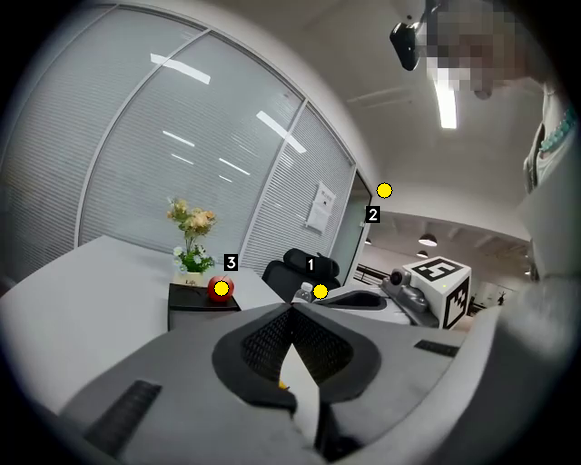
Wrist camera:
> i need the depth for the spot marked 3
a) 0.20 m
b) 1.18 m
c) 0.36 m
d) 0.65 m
c
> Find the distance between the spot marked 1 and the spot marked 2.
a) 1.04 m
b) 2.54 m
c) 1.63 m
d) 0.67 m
b
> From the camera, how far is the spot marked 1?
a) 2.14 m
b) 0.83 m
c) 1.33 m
b
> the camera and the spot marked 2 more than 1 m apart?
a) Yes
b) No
a
